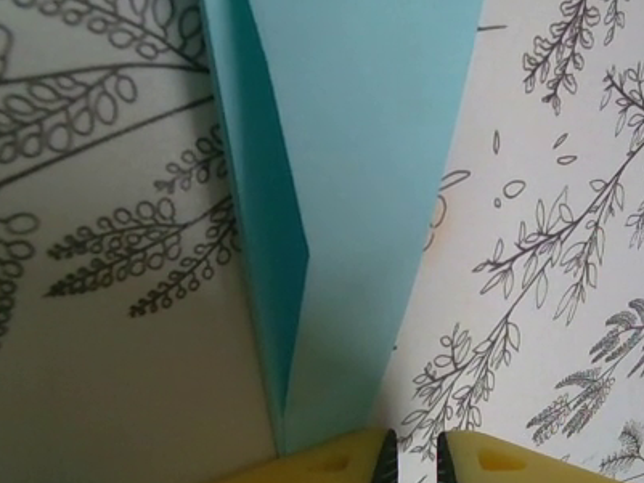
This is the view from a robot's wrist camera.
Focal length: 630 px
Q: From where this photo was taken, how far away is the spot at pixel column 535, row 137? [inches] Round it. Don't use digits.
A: Four inches
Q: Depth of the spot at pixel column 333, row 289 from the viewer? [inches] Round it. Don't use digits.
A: Three inches
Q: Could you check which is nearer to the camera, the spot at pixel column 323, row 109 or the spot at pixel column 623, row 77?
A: The spot at pixel column 323, row 109
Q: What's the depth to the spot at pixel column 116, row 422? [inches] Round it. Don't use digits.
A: Three inches
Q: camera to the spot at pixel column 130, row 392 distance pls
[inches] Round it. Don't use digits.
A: Three inches
